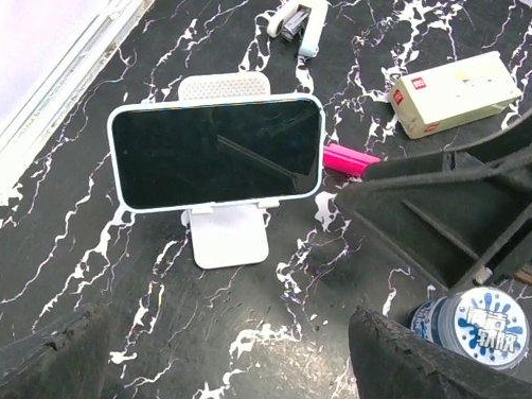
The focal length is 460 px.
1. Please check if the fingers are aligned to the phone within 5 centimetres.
nope
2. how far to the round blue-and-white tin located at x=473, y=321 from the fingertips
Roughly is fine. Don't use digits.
twenty-seven centimetres
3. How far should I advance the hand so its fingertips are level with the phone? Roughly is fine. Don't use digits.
eighteen centimetres
